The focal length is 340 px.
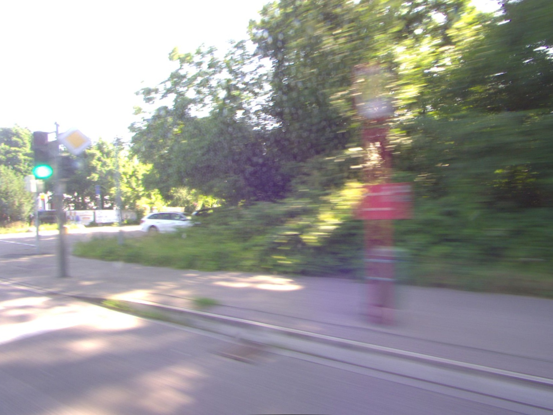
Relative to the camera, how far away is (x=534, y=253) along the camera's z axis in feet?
20.2

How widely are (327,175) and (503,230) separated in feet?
19.0

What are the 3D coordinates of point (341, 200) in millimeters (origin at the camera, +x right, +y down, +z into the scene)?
(1841, -179, 9528)

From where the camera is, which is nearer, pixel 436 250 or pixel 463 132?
pixel 463 132

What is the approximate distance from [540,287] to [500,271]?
68cm

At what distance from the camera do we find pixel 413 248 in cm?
668

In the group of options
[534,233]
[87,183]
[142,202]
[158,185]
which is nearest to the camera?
[534,233]

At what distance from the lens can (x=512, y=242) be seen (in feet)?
20.5

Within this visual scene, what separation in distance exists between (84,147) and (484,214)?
9.82 meters

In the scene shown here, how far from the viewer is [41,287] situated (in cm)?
749

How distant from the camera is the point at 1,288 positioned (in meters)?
7.50

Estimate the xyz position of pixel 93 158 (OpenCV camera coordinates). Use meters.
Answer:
(-17.29, -4.46, 32.80)

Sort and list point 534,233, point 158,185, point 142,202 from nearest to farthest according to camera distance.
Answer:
1. point 534,233
2. point 158,185
3. point 142,202

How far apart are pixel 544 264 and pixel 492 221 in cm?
117

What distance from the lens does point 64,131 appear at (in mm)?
8778

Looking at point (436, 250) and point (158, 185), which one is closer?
point (436, 250)

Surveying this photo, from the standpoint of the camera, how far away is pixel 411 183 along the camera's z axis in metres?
10.0

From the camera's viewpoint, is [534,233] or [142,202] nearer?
[534,233]

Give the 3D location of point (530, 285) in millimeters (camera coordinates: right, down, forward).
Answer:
(4130, 1218, 5348)

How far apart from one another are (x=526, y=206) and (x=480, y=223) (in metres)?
2.60

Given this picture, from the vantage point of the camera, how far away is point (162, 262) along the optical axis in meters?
10.3

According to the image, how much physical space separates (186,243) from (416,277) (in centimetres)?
815

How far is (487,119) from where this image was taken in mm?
5624
